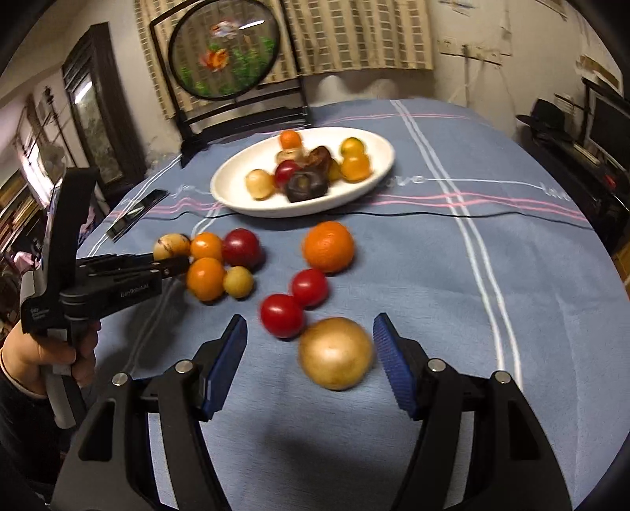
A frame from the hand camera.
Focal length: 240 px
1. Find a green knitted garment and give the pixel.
Green knitted garment not found
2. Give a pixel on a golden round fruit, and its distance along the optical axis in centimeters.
x=336, y=353, 12.6 cm
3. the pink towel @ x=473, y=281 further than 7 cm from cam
Pink towel not visible
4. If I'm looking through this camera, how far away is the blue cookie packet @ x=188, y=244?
Blue cookie packet not found
